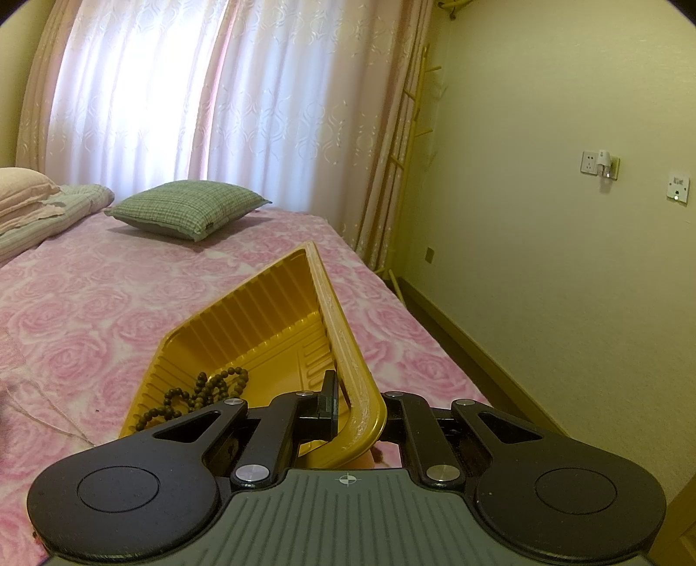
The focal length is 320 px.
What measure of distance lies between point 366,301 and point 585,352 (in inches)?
36.11

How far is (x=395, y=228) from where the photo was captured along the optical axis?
2.133 metres

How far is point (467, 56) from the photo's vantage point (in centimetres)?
145.9

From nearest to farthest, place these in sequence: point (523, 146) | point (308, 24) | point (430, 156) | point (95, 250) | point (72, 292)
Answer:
point (72, 292)
point (95, 250)
point (523, 146)
point (308, 24)
point (430, 156)

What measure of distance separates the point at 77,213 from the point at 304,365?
3.896 ft

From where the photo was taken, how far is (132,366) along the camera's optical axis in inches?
12.60

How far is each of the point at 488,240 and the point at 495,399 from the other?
75.9cm

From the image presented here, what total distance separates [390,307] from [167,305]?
1.282 feet

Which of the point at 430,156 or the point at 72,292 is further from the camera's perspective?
the point at 430,156

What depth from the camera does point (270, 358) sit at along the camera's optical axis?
0.289m

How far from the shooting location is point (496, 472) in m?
0.054

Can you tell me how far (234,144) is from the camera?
1.633m

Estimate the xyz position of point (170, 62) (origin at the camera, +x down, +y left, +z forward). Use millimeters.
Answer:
(-1408, 1050, 1318)

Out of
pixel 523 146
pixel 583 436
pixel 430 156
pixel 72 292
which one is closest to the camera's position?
pixel 72 292

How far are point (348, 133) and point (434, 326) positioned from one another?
1.264 metres

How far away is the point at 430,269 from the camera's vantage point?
2004 mm

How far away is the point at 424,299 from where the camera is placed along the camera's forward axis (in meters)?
2.040

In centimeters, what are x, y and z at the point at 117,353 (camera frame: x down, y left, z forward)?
(6.7, 29.3, 33.4)

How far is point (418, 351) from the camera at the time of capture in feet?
1.481

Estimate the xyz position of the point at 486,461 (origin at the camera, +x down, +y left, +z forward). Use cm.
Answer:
(3.6, -3.1, 6.1)

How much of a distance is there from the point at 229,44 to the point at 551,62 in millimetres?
1684

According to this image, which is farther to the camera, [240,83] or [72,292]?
[240,83]

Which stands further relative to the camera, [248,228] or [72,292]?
[248,228]
